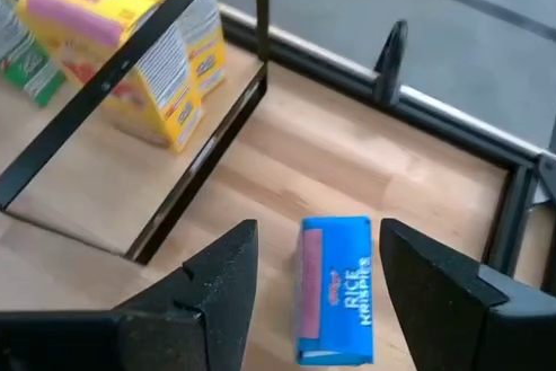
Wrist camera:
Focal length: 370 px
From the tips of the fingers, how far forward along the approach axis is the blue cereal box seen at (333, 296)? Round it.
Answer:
0.06 m
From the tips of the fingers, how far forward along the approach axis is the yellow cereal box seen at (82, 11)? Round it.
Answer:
0.10 m
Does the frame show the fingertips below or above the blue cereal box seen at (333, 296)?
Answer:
Above
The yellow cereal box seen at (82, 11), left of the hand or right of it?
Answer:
Left
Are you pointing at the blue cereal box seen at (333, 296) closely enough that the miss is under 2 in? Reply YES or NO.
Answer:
NO
